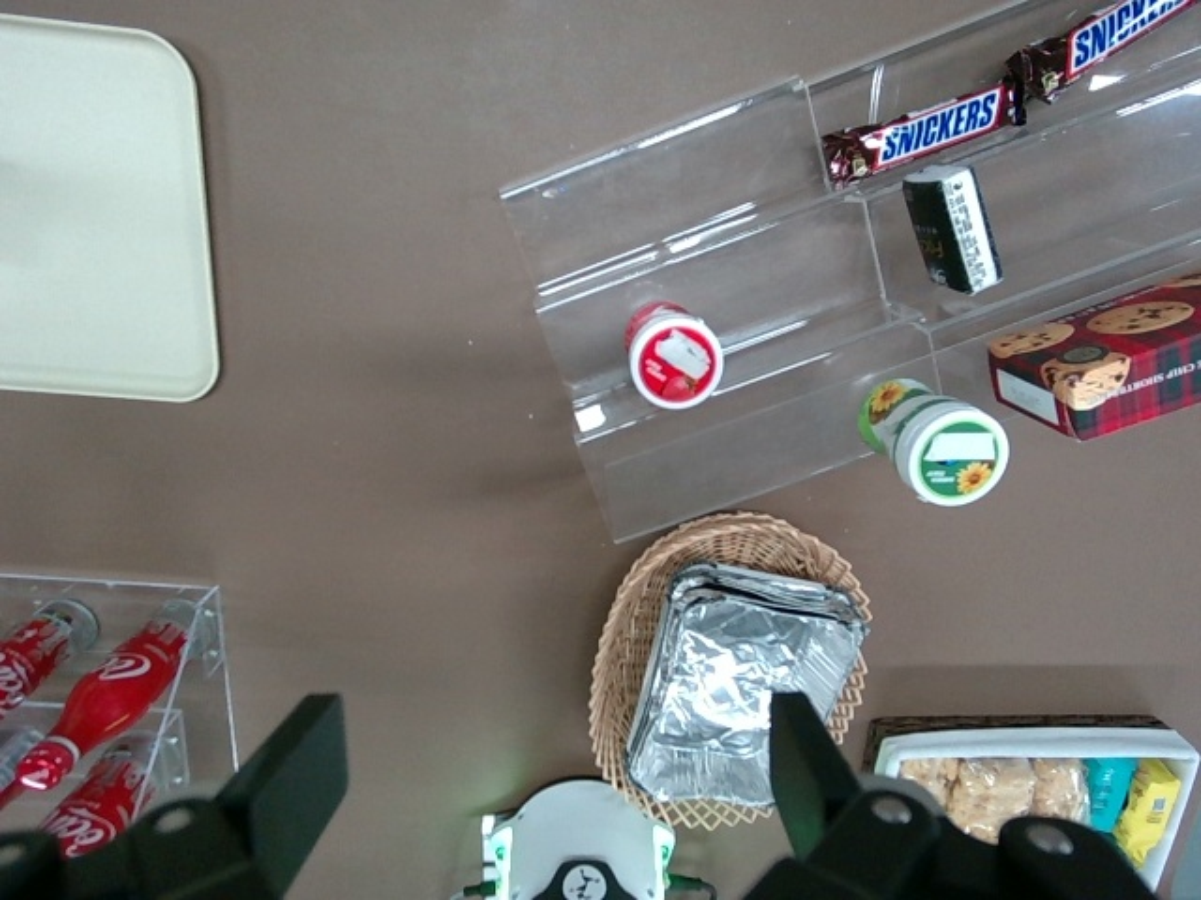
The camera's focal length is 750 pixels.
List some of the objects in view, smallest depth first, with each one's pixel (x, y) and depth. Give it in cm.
- white round container: [948, 450]; 37.7 cm
- white round container: [676, 360]; 41.6 cm
- small black box: [944, 203]; 42.0 cm
- chocolate candy bar: [854, 154]; 47.3 cm
- silver foil package: [729, 638]; 56.8 cm
- clear plastic organizer tray: [815, 295]; 57.6 cm
- wicker basket: [770, 544]; 62.0 cm

